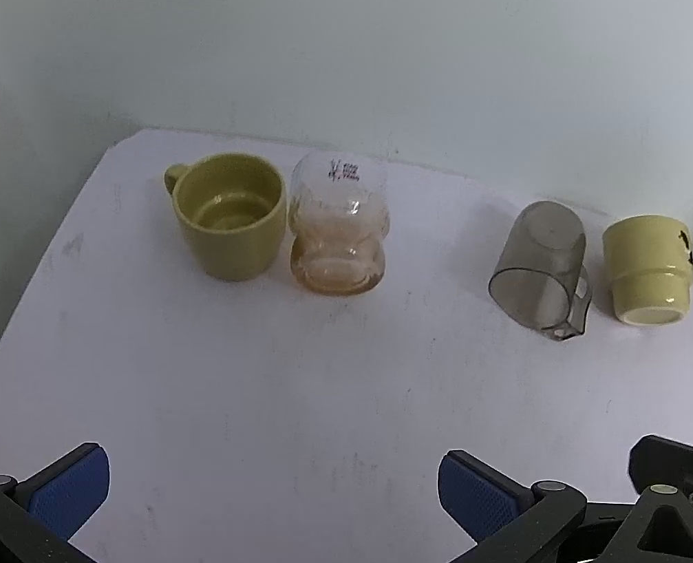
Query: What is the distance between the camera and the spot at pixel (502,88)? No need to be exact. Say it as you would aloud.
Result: eighteen inches
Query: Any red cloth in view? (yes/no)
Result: no
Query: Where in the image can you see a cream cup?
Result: (647,269)
